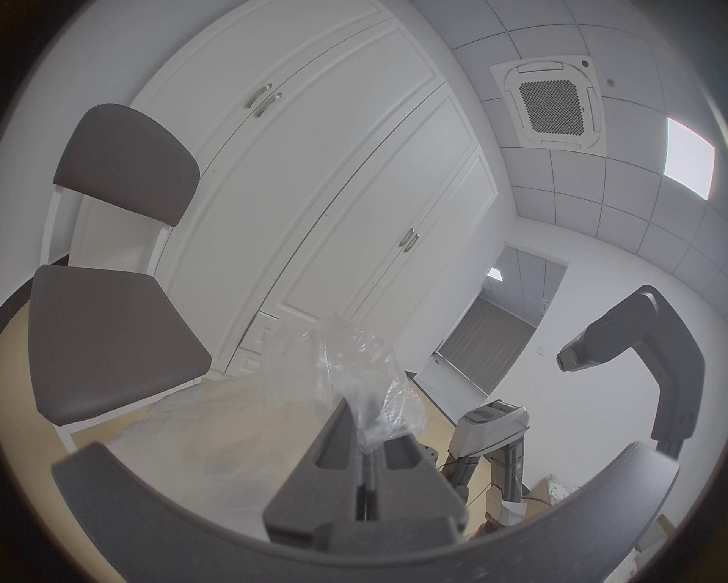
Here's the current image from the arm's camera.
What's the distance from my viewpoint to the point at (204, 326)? Approximately 0.615 m
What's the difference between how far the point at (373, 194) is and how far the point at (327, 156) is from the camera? Approximately 0.138 m
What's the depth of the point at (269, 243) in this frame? Approximately 0.624 m
